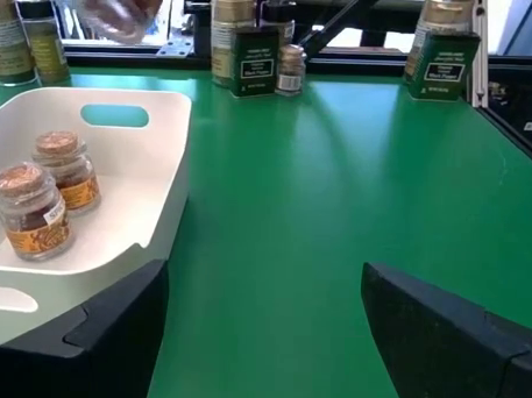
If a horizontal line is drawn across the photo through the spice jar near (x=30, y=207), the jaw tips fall below it.
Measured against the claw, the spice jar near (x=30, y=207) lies left.
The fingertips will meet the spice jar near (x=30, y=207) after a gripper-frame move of 5.1 inches left, 0.8 inches down and 4.9 inches forward.
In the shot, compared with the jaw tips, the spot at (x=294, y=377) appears lower.
